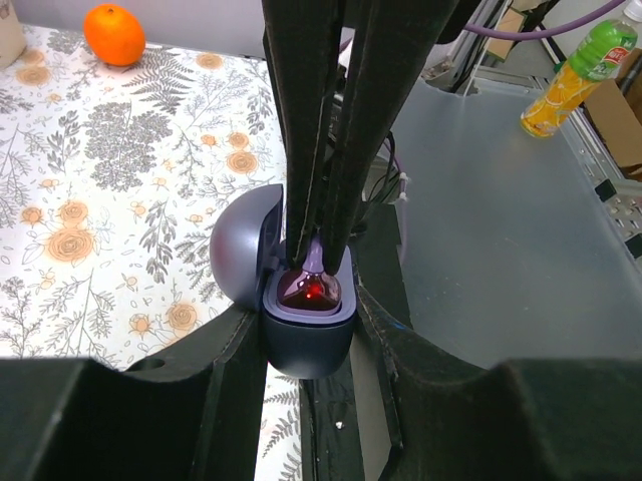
Tell me how far into the scene pixel [219, 197] sits, measured from the camera. In millimetres, please.
Answer: Seen from the camera, pixel [219, 197] lies at a depth of 475 mm.
Does pixel [66, 222] lie farther from the camera than pixel [503, 147]? Write 1 for yes and 0 for no.
Answer: 0
Where along the depth axis is pixel [59, 285], counting from the camera? In millimetres, please.
Answer: From the viewpoint of this photo, pixel [59, 285] is 379 mm away.
how far away is pixel [292, 16] from the camera in this shot
In millimetres, please.
Answer: The camera sees pixel [292, 16] at a depth of 72 mm.
Compare pixel [409, 68] with pixel [568, 348]: which one is closer to the camera?
Answer: Of pixel [409, 68] and pixel [568, 348], nearest the camera position is pixel [409, 68].
how far is it pixel [292, 16] to pixel [59, 285]
In millimetres, please.
Answer: The actual distance between pixel [292, 16] and pixel [59, 285] is close to 399 mm.
